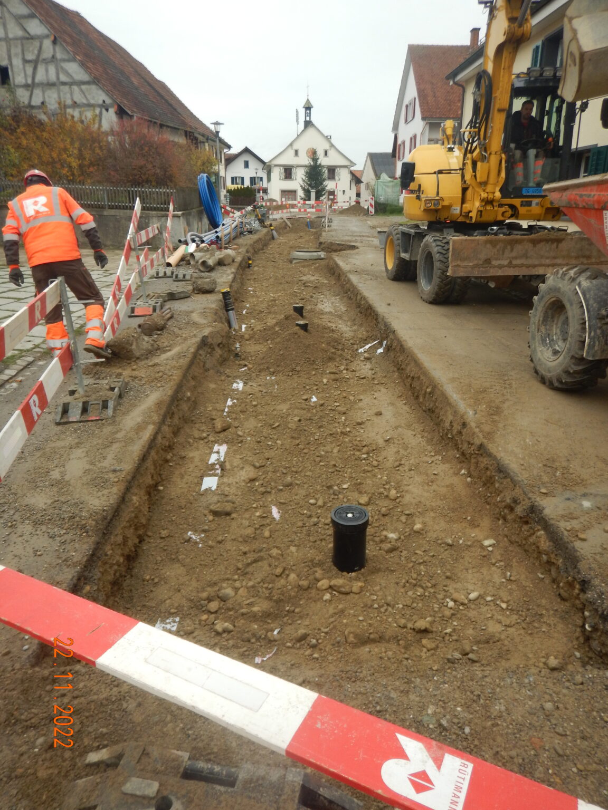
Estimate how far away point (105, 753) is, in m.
1.625
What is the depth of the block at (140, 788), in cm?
150.7
